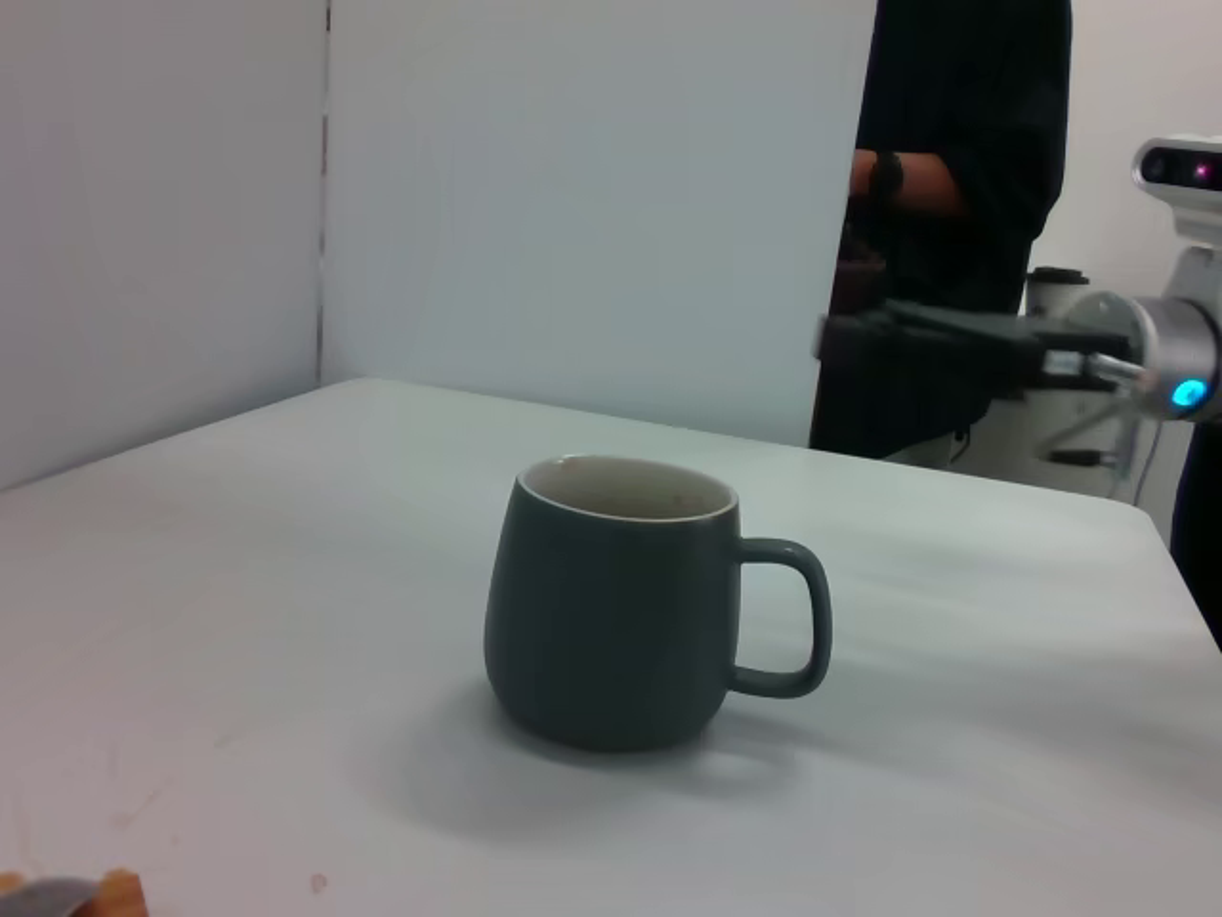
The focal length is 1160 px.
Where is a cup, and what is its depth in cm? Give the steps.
Location: (613, 600)
Opposite edges: (491, 589), (830, 632)
Apparent size = √((830 − 491)² + (632 − 589)²) = 342 px
Physical size ≈ 12.7 cm
Distance = focal length × physical size / apparent size = 1160 × 12.7 / 342 = 43.1 cm
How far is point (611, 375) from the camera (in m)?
0.912
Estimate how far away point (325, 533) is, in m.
0.602
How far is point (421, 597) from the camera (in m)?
0.531
